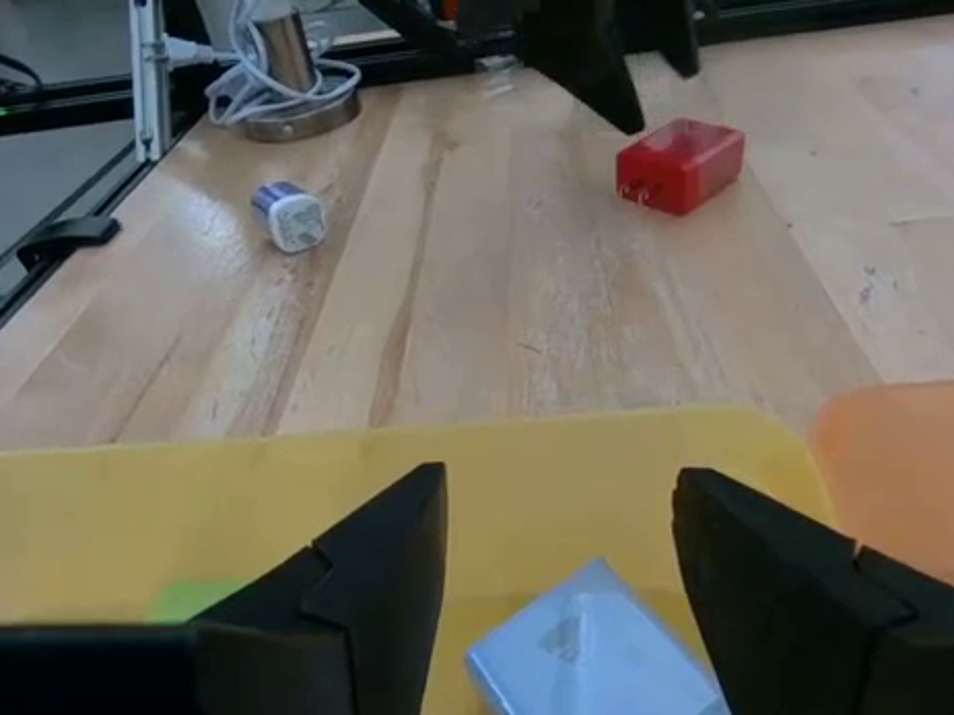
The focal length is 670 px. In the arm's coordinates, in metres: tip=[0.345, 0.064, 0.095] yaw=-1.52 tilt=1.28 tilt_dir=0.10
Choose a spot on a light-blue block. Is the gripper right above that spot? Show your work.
Light-blue block: pixel (600, 650)
Where the gripper would land: (590, 700)
Error right in the image ~ 0.004 m
Error up in the image ~ 0.012 m
Image right, in the arm's axes = (cos(yaw), sin(yaw)) = (cos(-1.52), sin(-1.52)) = (0.051, -0.999)
Image up, in the arm's axes = (-sin(yaw), cos(yaw)) = (0.999, 0.051)
Move = error right * image right + error up * image up = 0.004 * (0.051, -0.999) + 0.012 * (0.999, 0.051) = (0.012, -0.003) m
New position = tip + move = (0.345, 0.064) + (0.012, -0.003) = (0.357, 0.061) m
Length of the move = sqrt(0.012**2 + (-0.003)**2) = 0.012 m
Lined up (within 0.02 m)? 0.012 < 0.02, so yes
